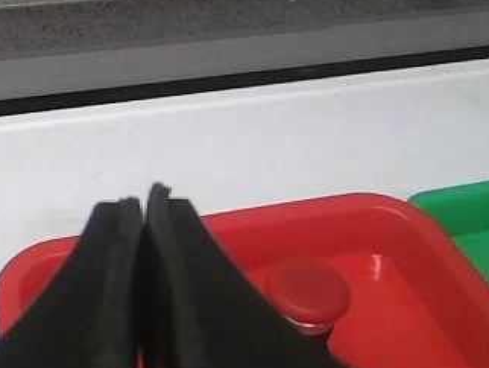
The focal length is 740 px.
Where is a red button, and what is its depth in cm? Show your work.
Pixel: (307, 289)
Edge pixels: (281, 264), (336, 318)
Apparent size = sqrt((336 - 281)^2 + (318 - 264)^2) = 77 px
Real size ≈ 3.4 cm
Distance = focal length * real size / apparent size = 740 * 3.4 / 77 = 32.7 cm
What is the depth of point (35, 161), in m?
0.536
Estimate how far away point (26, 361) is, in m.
0.074
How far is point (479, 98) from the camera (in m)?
0.618
